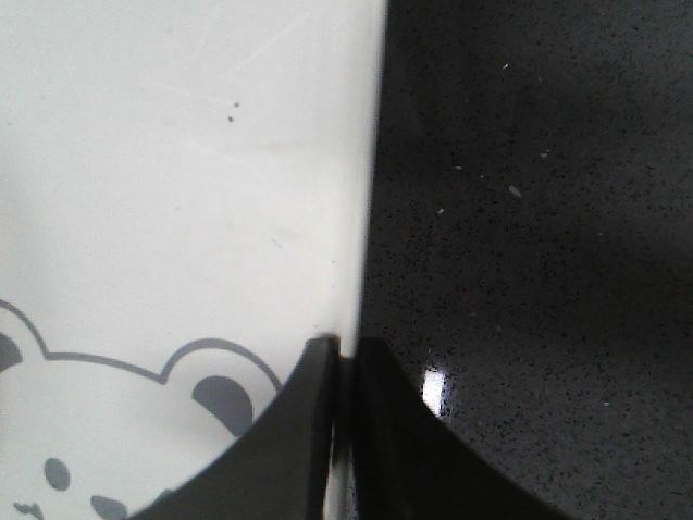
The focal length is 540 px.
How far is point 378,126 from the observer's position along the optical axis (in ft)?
0.948

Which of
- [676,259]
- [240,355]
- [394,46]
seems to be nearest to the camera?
[240,355]

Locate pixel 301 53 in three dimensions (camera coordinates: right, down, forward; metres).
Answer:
(-0.010, -0.046, 0.118)

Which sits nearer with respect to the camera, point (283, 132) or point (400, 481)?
point (400, 481)

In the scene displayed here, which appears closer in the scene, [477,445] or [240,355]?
[240,355]

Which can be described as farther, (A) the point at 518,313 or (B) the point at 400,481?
(A) the point at 518,313

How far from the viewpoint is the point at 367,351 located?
0.357 ft

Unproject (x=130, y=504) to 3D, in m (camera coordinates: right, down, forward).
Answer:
(-0.060, 0.067, 0.153)

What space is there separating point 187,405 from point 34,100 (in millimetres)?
87

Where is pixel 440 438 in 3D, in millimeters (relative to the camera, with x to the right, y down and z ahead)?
(14, 26, 79)

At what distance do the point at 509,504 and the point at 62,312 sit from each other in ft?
0.426

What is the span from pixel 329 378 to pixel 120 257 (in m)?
0.076

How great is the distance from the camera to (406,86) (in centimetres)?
28.7

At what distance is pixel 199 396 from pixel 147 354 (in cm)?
1.8

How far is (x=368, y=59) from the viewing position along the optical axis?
0.140m

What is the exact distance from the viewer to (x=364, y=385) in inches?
3.76

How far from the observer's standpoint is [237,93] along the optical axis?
0.408 feet

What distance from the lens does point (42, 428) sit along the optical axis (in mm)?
155

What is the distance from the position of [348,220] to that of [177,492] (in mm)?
82

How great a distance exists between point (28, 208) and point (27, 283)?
0.070ft

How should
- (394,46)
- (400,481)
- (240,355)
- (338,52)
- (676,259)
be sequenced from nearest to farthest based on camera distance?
1. (400,481)
2. (338,52)
3. (240,355)
4. (676,259)
5. (394,46)

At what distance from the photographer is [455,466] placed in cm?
7.2

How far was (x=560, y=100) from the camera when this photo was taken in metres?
0.271
